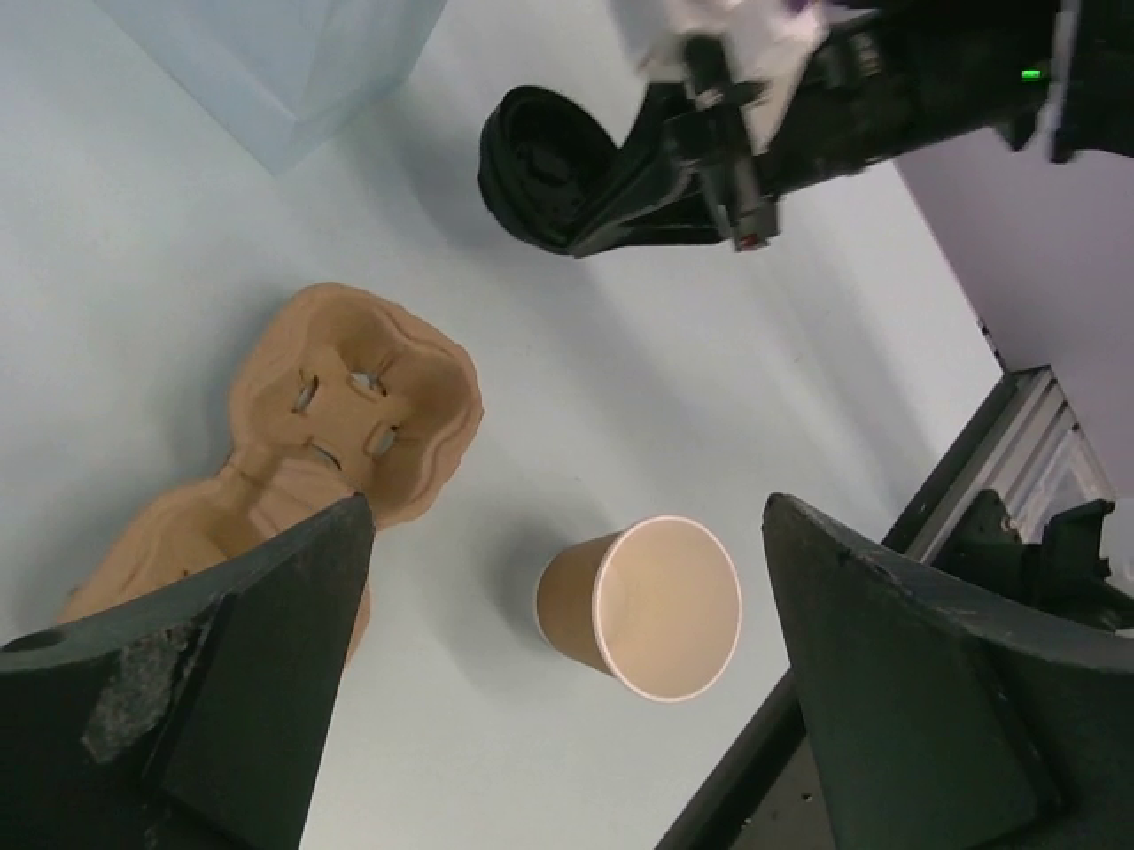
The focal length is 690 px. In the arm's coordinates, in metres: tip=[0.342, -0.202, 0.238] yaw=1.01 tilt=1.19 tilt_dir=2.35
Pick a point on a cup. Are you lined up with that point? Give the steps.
Cup: at (640, 602)
Spot straight below the gripper: (337, 565)
Offset right in the picture ~ 0.171 m
Offset up in the picture ~ -0.019 m
Picture right, in the arm's axes = (cos(yaw), sin(yaw)) = (cos(1.01), sin(1.01)) = (0.532, 0.847)
Picture up, in the arm's axes = (-sin(yaw), cos(yaw)) = (-0.847, 0.532)
Move = offset right * picture right + offset up * picture up = 0.171 * (0.532, 0.847) + (-0.019) * (-0.847, 0.532) = (0.107, 0.135) m
Target = tip + move = (0.342, -0.202) + (0.107, 0.135) = (0.449, -0.067) m
Length of the move = sqrt(0.107**2 + 0.135**2) = 0.172 m
Lined up (within 0.02 m)? 0.172 >= 0.02, so no
